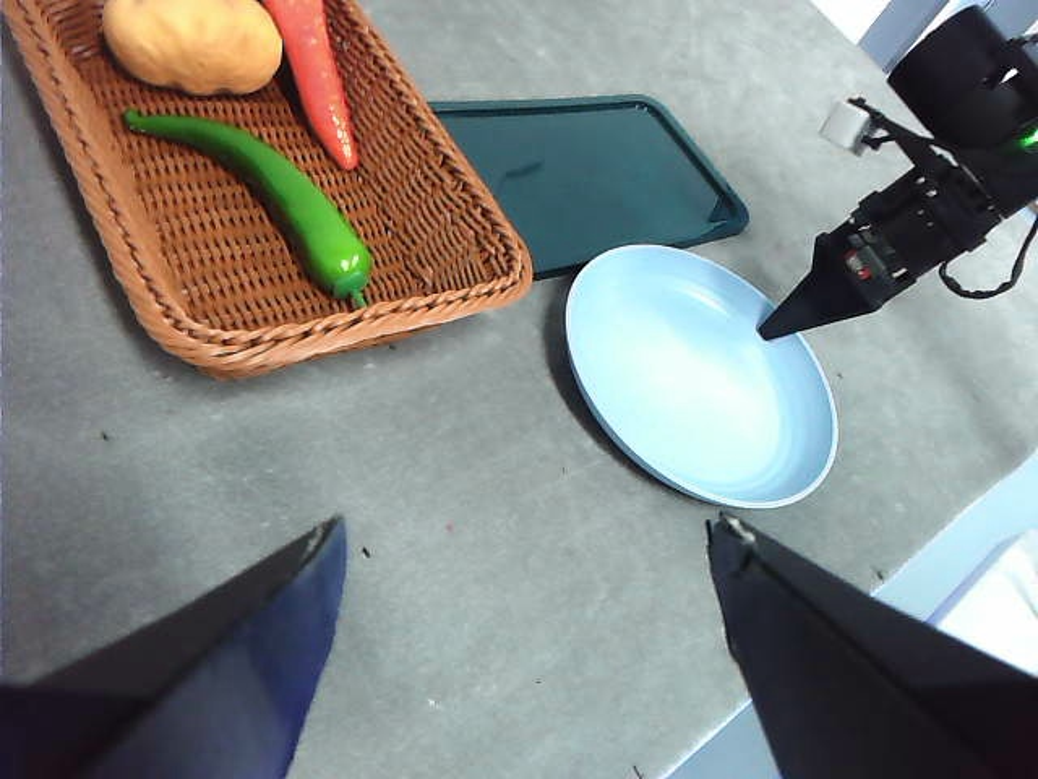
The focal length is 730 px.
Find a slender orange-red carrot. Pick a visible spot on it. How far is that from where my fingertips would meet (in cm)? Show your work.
Where the fingertips would meet: at (530, 539), depth ≈ 13.3 cm
Slender orange-red carrot: at (312, 78), depth ≈ 43.9 cm
Ahead = object depth - fingertip depth = 43.9 - 13.3 = 30.6 cm
Right of the fingertips ≈ -13.0 cm
Down from the fingertips ≈ -21.2 cm
Straight-line distance = sqrt(ahead^2 + right^2 + down^2) = sqrt(30.6^2 + (-13.0)^2 + (-21.2)^2) = 39.4 cm
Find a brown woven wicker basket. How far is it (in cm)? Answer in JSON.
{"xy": [407, 302], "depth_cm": 34.4}
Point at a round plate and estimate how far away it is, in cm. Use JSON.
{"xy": [701, 374], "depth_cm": 49.5}
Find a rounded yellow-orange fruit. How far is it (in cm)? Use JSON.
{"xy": [193, 38], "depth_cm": 39.7}
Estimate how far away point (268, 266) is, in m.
0.39
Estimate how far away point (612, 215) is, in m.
0.55
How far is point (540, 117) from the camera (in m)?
0.58
